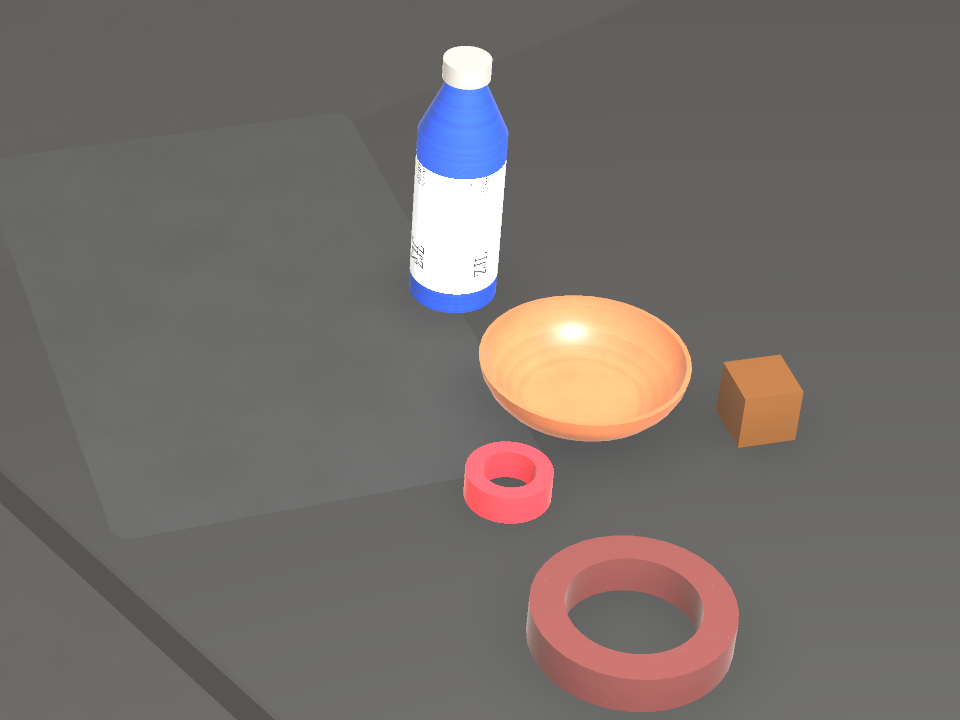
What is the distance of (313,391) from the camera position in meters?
1.547

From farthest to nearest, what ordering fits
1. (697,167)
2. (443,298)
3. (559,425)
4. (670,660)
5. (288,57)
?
(288,57)
(697,167)
(443,298)
(559,425)
(670,660)

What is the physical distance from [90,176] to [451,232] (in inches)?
11.24

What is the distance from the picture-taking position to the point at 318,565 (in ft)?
4.668

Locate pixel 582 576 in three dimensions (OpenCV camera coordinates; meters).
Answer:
(0.057, 0.120, 1.400)

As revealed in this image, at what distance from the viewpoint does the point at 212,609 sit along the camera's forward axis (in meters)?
1.389

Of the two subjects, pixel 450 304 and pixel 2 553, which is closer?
pixel 450 304

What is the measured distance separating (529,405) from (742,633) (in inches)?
8.70

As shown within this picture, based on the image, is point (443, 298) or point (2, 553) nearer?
point (443, 298)

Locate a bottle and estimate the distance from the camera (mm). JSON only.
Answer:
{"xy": [459, 189], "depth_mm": 1562}

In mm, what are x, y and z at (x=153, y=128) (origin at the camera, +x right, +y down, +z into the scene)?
(-399, -283, 3091)

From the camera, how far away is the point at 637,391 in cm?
155.9

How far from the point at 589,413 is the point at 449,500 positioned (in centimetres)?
11.8

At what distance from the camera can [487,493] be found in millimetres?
1452

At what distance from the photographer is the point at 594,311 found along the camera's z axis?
1584 mm

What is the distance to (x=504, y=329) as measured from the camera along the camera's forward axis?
156.3cm

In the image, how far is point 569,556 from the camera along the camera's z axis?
140.6 centimetres

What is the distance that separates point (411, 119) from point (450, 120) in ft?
0.855
